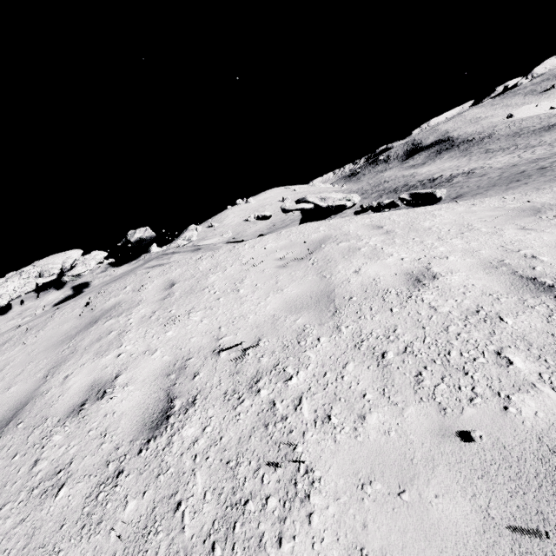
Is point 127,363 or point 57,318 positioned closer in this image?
point 127,363

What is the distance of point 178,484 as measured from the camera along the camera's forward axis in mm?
2121

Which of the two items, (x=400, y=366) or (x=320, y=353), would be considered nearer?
(x=400, y=366)

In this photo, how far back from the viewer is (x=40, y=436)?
115 inches

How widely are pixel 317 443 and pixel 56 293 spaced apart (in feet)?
32.1

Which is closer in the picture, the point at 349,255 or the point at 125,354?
the point at 125,354

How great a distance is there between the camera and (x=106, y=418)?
291cm

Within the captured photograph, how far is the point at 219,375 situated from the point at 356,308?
1.69 meters

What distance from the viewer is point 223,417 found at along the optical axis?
2.51m

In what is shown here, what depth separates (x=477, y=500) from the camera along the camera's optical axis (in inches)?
58.2

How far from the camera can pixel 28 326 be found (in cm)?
600

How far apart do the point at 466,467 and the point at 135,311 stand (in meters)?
4.74

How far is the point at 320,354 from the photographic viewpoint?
2758mm

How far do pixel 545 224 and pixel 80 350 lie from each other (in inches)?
303

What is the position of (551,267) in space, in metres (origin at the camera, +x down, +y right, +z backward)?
(-0.13, 3.25, -3.30)

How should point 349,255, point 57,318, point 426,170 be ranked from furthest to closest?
point 426,170 → point 57,318 → point 349,255

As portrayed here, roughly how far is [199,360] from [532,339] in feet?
10.6

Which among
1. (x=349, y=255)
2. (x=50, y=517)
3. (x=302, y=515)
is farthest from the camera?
(x=349, y=255)

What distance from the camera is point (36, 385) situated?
12.4 feet

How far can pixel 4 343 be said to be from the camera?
5633 millimetres

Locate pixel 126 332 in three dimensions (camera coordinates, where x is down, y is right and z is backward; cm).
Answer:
(83, -231, -424)

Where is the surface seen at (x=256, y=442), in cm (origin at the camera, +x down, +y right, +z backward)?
(130, -17, -219)

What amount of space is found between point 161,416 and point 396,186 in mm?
77059
